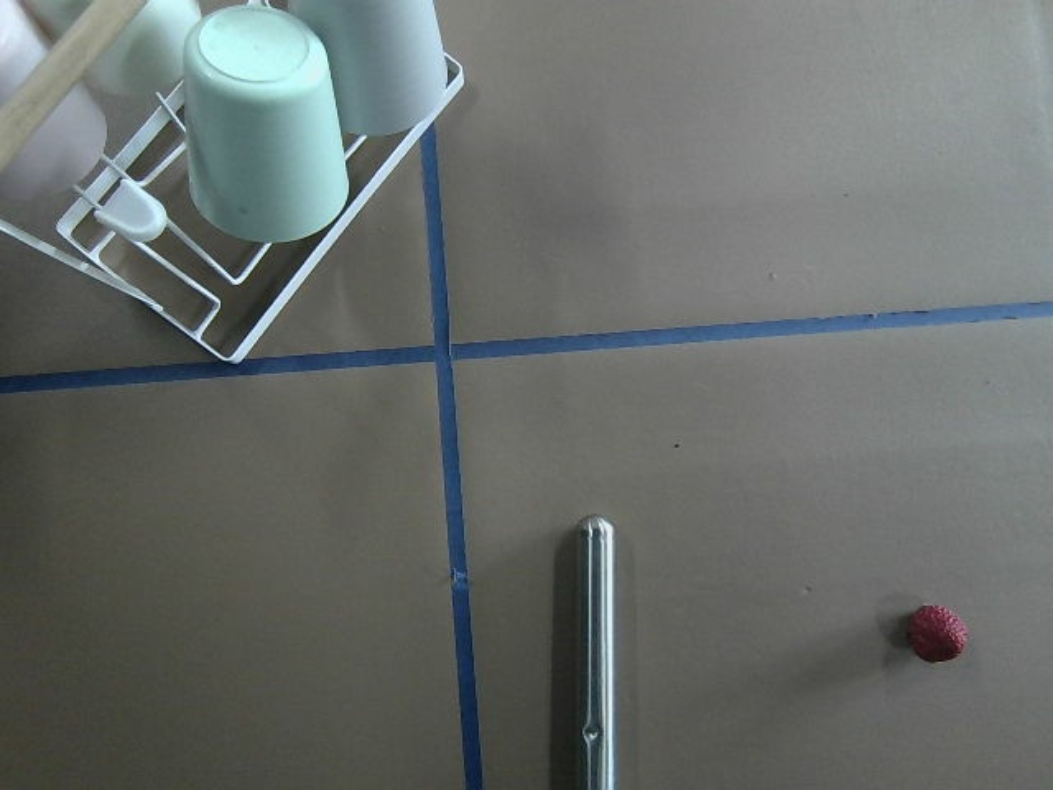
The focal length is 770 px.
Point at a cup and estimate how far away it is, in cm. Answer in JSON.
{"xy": [265, 147], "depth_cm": 32.6}
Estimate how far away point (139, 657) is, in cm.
43.3
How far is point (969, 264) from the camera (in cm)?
47.7
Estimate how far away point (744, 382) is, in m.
0.464
